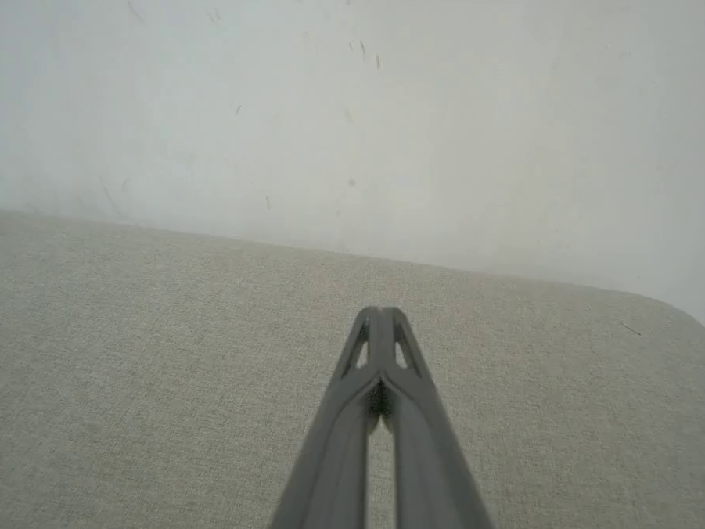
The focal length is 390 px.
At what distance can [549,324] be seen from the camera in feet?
1.228

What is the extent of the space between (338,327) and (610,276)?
1.412 ft

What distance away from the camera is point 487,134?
1.580 ft

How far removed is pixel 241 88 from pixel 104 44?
0.604 feet

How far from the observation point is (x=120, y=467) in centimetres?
22.1

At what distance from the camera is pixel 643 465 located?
0.234 m

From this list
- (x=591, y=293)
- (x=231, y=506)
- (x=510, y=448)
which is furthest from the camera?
(x=591, y=293)

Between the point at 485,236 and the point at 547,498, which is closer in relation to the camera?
the point at 547,498

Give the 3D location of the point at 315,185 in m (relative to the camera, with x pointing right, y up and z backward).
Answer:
(-0.050, 0.111, -0.562)

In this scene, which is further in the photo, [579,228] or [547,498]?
[579,228]

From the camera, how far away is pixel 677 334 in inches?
14.36

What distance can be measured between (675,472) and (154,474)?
0.336m

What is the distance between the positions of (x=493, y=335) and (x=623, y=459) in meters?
0.145

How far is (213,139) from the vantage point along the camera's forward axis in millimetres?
562

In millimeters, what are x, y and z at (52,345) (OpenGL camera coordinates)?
(-227, -62, -302)

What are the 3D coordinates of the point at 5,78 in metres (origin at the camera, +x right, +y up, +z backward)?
(-0.485, 0.260, -0.583)

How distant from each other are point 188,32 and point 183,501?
0.515m

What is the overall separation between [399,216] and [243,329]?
302 millimetres

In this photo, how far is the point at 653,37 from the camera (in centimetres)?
39.6

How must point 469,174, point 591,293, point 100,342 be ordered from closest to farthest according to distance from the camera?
point 100,342 < point 591,293 < point 469,174

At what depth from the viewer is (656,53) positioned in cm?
40.1

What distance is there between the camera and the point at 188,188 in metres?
0.607
